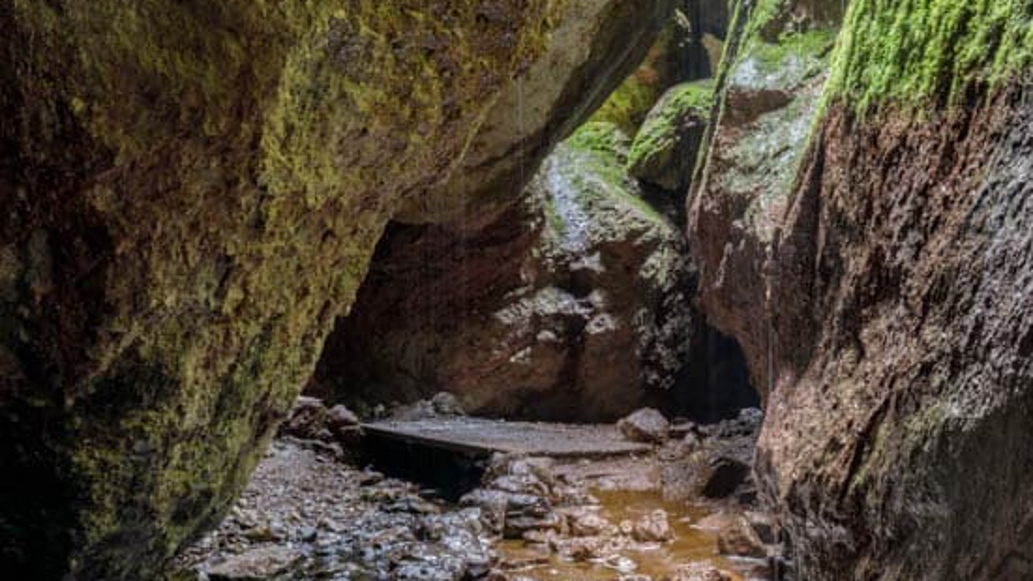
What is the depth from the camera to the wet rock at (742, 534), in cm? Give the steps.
Opposite edges: (717, 543), (767, 543)
True size parallel to the image plane ≈ 35.0 cm
Apparent size = 767 - 717 = 50 px
Focal length ≈ 1090 px
Distance from the camera = focal length * true size / apparent size = 1090 * 35.0 / 50 = 763.0 cm
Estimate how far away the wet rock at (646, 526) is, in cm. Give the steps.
Opposite edges: (625, 527), (671, 527)
True size parallel to the image plane ≈ 35.5 cm
Apparent size = 671 - 625 = 46 px
Distance from the camera = focal length * true size / apparent size = 1090 * 35.5 / 46 = 841.2 cm
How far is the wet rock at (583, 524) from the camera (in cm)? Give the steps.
Opposite edges: (561, 523), (611, 523)
True size parallel to the image plane ≈ 38.8 cm
Apparent size = 611 - 561 = 50 px
Distance from the camera = focal length * true size / apparent size = 1090 * 38.8 / 50 = 845.8 cm
